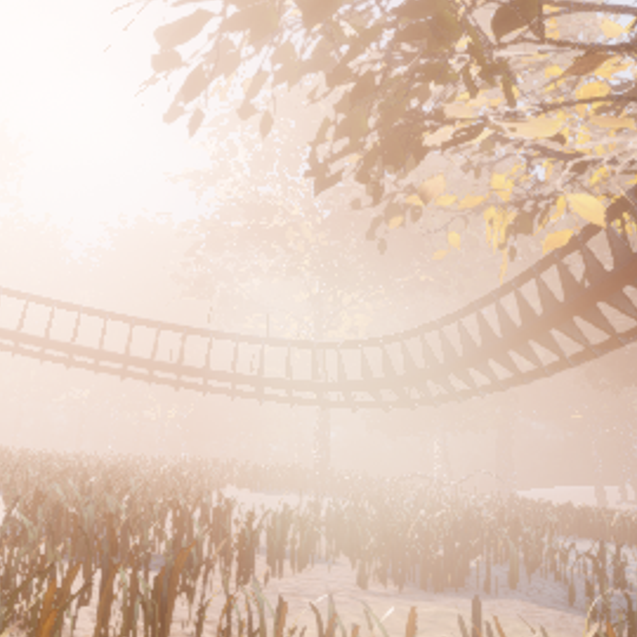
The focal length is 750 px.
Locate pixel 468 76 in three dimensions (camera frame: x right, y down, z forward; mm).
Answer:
(1468, -2498, 7794)

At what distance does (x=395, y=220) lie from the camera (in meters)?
16.0

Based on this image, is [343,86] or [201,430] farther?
[201,430]

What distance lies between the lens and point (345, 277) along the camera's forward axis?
4251 cm

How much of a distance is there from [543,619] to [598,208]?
685 centimetres

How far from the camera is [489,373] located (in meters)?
20.2

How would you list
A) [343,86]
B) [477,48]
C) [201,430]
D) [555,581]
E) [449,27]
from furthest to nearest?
1. [201,430]
2. [555,581]
3. [343,86]
4. [477,48]
5. [449,27]

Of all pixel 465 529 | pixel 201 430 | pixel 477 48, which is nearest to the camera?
pixel 477 48

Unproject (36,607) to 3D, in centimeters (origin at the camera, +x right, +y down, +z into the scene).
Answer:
(-301, 301, 791)

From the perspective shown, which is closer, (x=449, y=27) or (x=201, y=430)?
(x=449, y=27)

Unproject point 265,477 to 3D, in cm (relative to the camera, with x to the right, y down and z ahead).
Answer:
(-302, 788, 3934)

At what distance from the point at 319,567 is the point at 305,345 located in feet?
33.2

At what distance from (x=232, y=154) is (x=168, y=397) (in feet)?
131

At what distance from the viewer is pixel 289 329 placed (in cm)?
5098

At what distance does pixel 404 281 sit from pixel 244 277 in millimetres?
9210

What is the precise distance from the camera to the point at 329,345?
81.6 ft

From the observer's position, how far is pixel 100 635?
8568 mm

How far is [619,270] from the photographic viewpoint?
14.1 meters

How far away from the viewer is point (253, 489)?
3758 cm

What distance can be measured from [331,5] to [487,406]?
47977 mm

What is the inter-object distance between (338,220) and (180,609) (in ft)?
101

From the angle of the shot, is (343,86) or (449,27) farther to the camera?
(343,86)

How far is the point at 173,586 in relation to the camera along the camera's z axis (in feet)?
30.7
